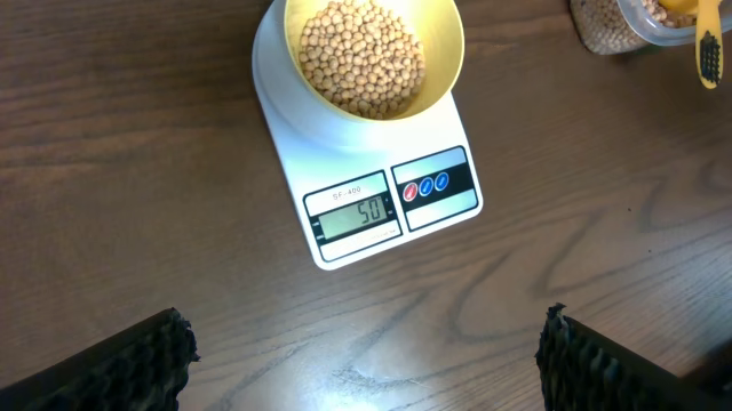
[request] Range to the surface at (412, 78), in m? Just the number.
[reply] 0.279
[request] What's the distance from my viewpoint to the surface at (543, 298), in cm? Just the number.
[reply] 34.3
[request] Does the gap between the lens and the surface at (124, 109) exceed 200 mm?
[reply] Yes
